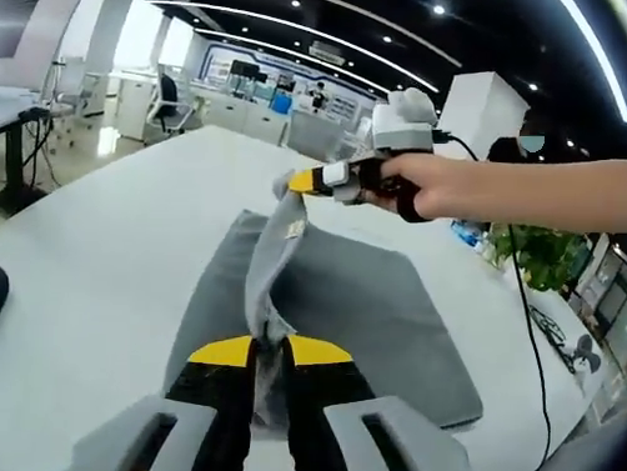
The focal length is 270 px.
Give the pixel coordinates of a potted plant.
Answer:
(541, 256)

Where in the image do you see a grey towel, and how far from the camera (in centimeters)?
[364,307], 33.8 centimeters

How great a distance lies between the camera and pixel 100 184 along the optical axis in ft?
1.021

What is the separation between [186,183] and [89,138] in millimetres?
2816

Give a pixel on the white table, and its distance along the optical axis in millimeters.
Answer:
(103, 251), 218 millimeters

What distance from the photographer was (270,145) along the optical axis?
1.012 m

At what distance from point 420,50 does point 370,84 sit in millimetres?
1656

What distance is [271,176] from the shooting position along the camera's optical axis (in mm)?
661

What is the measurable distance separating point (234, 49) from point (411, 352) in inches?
258.49

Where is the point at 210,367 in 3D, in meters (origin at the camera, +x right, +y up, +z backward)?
(-0.034, -0.047, -0.079)

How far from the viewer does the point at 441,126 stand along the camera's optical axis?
337.9cm

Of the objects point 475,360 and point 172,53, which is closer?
point 475,360

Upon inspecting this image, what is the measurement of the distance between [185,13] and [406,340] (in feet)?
22.916

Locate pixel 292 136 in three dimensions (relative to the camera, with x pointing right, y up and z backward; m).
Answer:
(-0.176, 0.895, -2.290)

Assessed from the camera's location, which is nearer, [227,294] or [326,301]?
[227,294]

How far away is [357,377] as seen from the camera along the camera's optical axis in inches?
3.14

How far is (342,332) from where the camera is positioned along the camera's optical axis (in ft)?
0.925

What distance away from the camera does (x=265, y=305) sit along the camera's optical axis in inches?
5.17

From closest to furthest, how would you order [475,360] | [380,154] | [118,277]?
1. [118,277]
2. [380,154]
3. [475,360]

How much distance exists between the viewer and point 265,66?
4.951m
